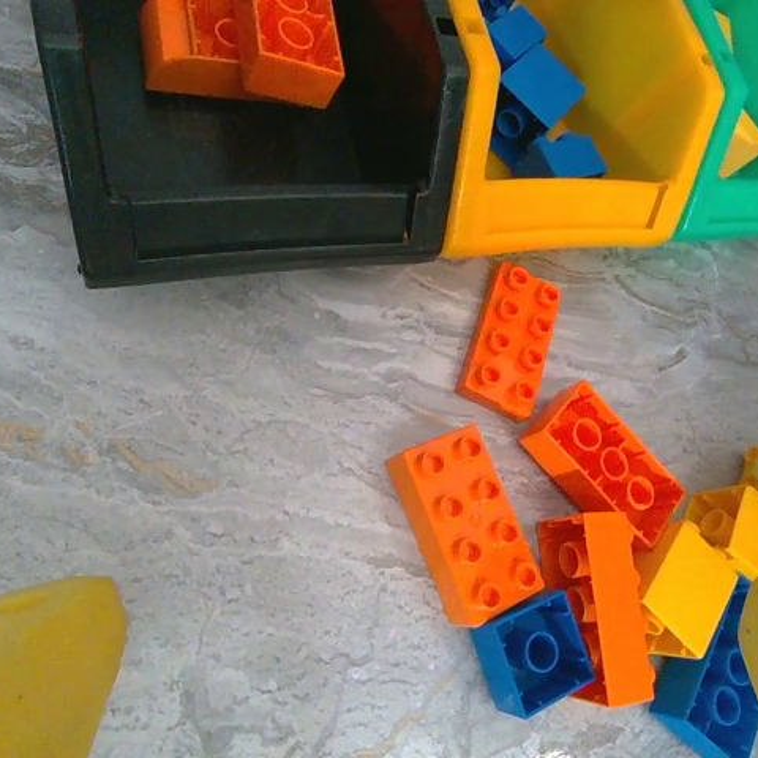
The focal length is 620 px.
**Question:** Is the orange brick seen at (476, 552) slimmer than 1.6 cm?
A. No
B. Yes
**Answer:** A

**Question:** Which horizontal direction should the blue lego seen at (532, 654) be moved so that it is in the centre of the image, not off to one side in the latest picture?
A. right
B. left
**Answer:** B

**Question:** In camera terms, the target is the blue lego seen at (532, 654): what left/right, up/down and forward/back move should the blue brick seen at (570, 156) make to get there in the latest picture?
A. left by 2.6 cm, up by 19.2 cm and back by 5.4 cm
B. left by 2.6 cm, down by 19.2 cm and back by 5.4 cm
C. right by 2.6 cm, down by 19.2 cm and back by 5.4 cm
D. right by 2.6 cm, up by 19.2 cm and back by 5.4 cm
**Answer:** B

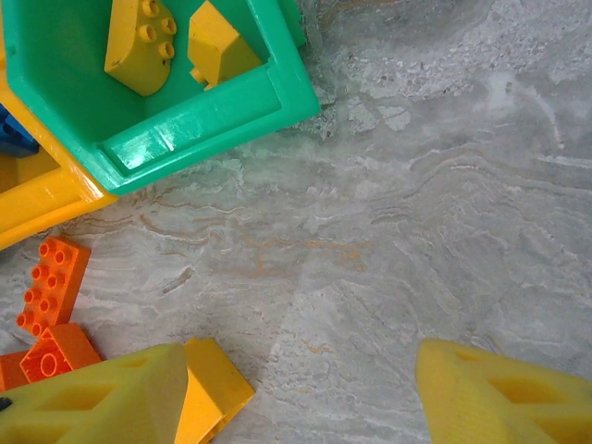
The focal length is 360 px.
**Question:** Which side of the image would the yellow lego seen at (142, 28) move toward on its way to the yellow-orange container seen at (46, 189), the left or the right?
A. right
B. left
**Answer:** B

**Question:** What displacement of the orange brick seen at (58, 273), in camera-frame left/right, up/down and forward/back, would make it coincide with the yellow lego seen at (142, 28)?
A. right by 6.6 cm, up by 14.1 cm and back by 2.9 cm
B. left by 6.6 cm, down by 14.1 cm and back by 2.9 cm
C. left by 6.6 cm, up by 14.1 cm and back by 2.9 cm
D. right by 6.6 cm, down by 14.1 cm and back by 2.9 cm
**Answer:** A

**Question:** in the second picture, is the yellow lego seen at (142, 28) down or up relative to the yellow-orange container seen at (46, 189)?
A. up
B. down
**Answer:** A

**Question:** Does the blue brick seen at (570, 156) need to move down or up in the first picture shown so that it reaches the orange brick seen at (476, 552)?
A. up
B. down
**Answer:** B

